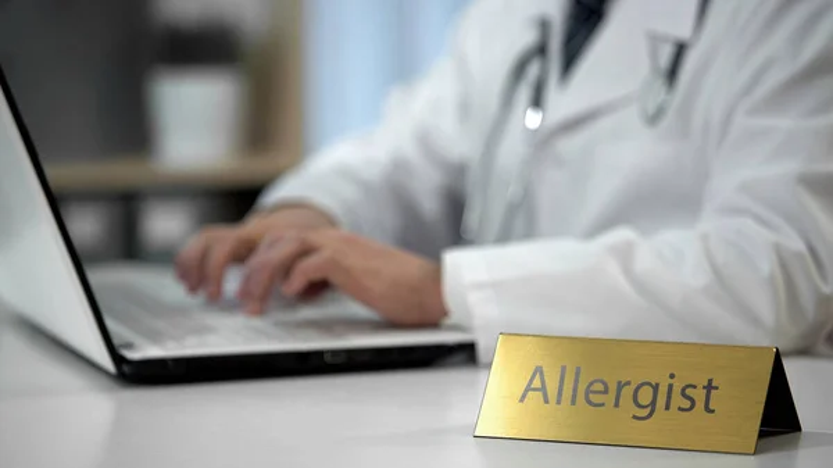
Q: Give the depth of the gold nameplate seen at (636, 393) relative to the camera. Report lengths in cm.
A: Its depth is about 107 centimetres.
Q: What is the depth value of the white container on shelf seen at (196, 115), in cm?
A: About 255 centimetres.
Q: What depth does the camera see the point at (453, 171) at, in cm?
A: Approximately 190 centimetres.
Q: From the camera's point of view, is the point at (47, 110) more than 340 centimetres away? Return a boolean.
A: False
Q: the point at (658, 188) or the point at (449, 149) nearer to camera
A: The nearer one is the point at (658, 188).
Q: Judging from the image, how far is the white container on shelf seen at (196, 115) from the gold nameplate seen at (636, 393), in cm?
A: ~155 centimetres
